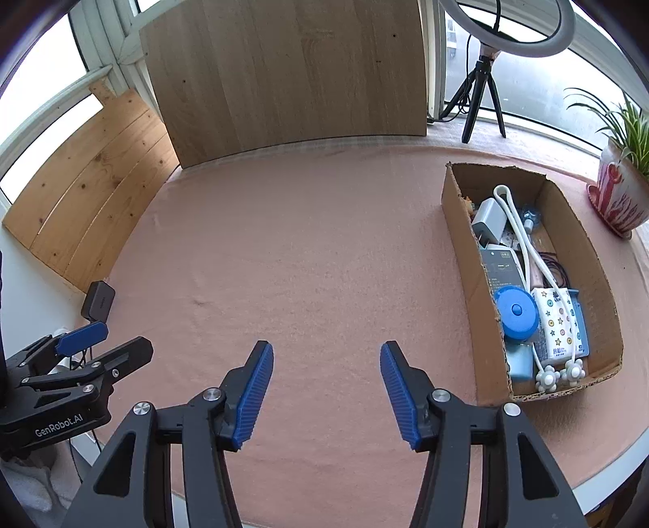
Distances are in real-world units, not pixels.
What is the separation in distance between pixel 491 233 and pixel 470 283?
0.068 metres

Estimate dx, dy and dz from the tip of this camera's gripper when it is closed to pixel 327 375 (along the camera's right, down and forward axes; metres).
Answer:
(0.002, 0.049, 0.082)

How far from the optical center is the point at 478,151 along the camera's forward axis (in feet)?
1.166

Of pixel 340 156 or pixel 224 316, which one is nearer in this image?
pixel 224 316

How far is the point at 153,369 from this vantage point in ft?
0.760

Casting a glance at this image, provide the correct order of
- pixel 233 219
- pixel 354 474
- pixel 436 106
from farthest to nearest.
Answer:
pixel 436 106 → pixel 233 219 → pixel 354 474

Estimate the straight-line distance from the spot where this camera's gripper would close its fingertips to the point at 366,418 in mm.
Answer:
105

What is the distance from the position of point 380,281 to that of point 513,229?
0.554ft

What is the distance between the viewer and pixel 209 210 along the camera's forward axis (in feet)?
1.217

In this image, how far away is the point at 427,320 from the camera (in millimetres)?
222

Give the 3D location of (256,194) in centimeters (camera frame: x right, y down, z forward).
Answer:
(-10.6, -13.2, 36.7)

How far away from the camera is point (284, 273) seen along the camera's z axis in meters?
0.276

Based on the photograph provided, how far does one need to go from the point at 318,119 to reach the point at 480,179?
0.315m

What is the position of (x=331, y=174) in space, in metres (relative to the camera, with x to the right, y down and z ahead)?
(0.011, -0.162, 0.363)

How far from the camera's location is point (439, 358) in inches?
7.91

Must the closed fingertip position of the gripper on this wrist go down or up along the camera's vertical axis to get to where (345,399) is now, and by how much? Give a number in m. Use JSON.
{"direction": "down", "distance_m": 0.067}

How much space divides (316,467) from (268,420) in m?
0.060

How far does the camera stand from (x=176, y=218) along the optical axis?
381 mm

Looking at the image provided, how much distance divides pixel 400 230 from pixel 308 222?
115 mm

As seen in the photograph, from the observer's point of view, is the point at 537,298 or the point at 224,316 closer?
the point at 537,298

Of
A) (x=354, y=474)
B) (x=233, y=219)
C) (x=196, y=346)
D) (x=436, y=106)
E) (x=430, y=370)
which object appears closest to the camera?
(x=354, y=474)

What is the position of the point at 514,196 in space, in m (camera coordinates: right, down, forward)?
(0.260, -0.112, 0.255)

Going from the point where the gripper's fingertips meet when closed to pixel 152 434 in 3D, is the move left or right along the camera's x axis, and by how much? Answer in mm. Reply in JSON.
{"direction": "left", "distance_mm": 53}

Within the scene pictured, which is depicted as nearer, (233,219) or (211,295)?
(211,295)

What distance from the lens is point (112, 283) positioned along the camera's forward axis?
1.079 ft

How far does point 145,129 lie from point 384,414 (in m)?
0.720

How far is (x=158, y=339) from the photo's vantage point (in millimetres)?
254
